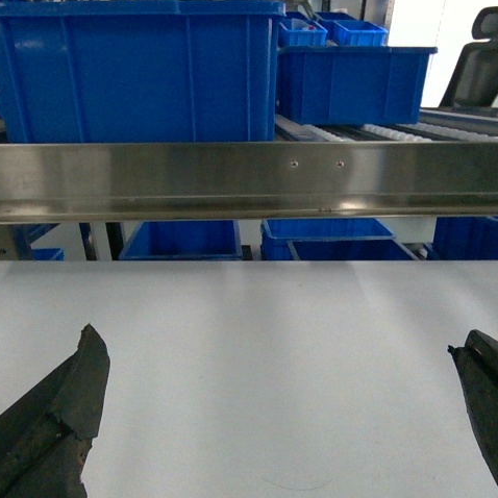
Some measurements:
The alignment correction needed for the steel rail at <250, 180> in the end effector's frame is 0.8 centimetres left and 11.6 centimetres down.
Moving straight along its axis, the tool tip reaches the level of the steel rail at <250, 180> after 42.8 centimetres.
